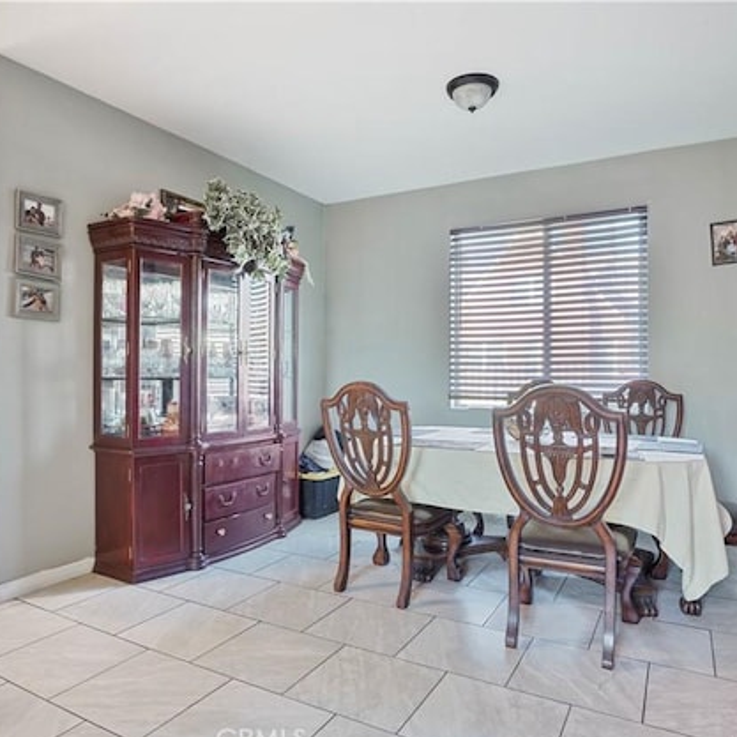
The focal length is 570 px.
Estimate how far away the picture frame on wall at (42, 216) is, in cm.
292.8
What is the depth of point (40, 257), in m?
2.926
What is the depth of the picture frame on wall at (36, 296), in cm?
293.0
